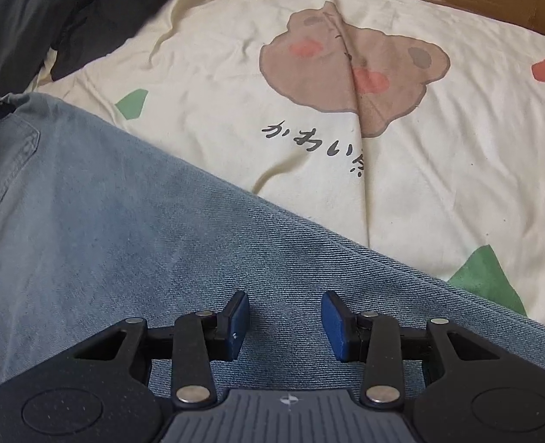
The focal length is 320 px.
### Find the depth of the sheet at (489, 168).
Looks like 7.1 inches.

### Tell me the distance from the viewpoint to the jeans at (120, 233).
Roughly 8.2 inches from the viewpoint.

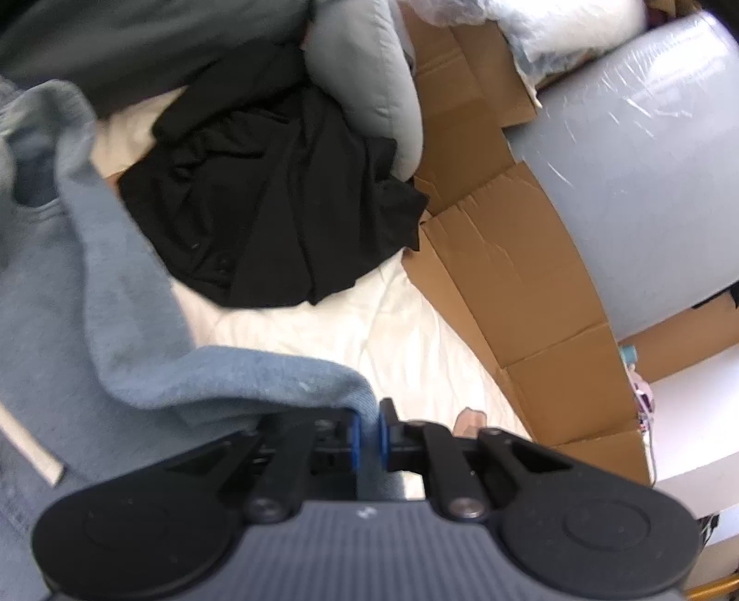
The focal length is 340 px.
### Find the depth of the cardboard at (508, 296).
Looks like 20.1 inches.

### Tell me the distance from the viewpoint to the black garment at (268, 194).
Roughly 9.3 inches from the viewpoint.

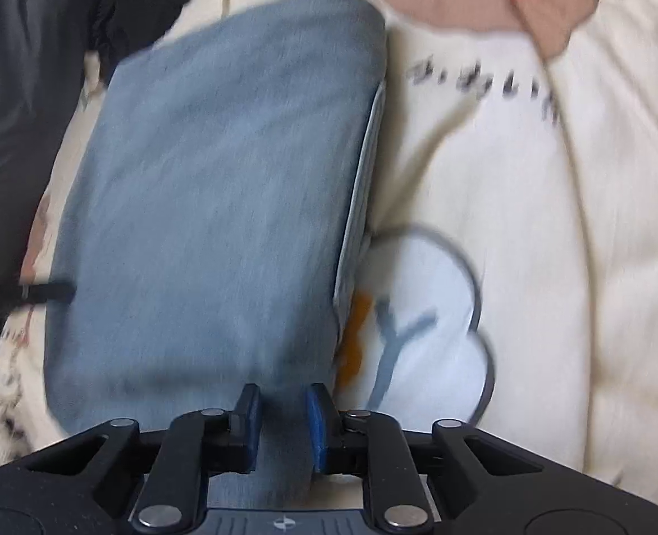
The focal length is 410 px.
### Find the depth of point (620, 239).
Looks like 5.6 inches.

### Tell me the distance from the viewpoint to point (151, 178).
Roughly 10.1 inches from the viewpoint.

